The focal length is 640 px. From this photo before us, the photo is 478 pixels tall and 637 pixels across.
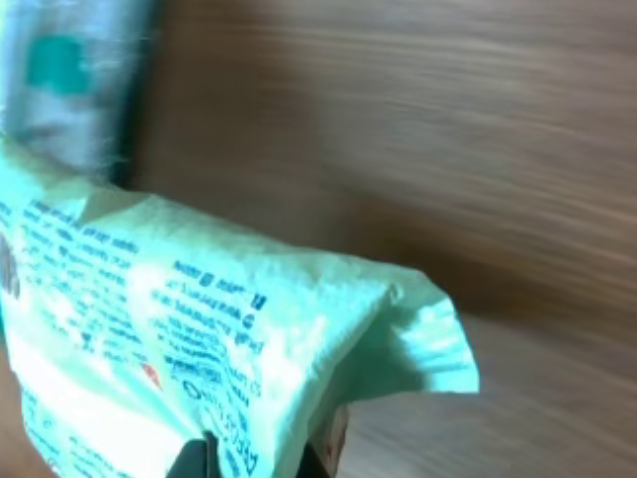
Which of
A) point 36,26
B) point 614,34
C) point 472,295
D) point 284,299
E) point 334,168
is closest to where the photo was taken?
point 284,299

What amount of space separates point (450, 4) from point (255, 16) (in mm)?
65

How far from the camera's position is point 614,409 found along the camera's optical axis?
0.473 feet

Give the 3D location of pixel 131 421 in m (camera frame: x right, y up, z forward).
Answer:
(-0.034, -0.033, 0.113)

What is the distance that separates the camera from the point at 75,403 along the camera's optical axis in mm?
123

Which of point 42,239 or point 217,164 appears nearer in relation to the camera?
point 42,239

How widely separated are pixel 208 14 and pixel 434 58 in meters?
0.09

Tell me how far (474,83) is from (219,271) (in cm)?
9.1

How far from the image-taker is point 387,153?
6.78 inches

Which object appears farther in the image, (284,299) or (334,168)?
(334,168)

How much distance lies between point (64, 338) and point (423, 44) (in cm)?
11.1

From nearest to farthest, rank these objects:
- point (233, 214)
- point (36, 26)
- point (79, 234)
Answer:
1. point (79, 234)
2. point (233, 214)
3. point (36, 26)

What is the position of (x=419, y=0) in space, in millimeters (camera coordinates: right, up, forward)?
(25, 60, 163)

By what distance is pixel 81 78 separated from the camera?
23.1cm

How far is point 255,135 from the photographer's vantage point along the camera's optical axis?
0.20 m

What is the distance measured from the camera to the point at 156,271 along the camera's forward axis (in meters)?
0.10

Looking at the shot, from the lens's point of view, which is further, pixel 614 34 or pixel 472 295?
pixel 472 295

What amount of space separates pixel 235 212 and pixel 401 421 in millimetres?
83

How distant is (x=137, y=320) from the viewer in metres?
0.10

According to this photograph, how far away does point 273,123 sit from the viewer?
19.5 centimetres

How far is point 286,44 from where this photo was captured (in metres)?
0.19

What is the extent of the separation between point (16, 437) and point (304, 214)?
229 millimetres

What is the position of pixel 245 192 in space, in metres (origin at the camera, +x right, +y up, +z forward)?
(-0.024, 0.015, 0.205)
